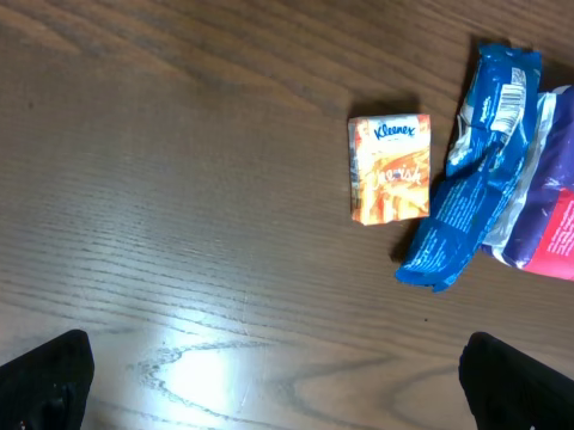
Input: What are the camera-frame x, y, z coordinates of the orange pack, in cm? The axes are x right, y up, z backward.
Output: [7.6, 5.1, -25.9]
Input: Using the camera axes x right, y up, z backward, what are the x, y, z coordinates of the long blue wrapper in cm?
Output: [15.6, 7.2, -26.8]
